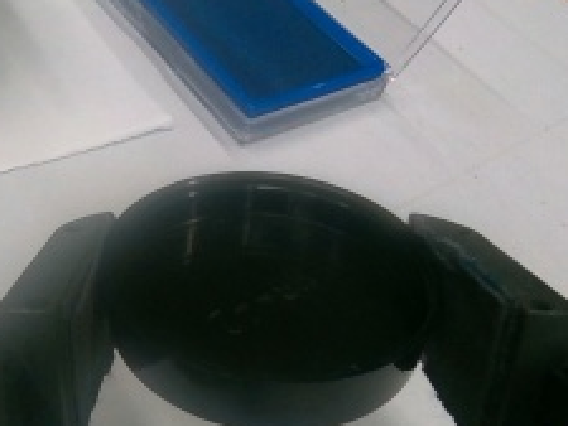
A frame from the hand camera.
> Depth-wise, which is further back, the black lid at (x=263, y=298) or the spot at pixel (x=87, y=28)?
spot at pixel (x=87, y=28)
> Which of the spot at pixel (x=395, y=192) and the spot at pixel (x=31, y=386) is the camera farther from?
spot at pixel (x=395, y=192)
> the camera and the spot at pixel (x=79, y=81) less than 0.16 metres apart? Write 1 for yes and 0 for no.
0
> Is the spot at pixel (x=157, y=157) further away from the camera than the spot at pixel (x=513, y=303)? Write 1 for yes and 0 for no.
1
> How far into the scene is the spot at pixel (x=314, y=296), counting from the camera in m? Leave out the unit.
0.104
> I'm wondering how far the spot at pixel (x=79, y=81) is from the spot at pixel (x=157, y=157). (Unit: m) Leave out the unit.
0.051
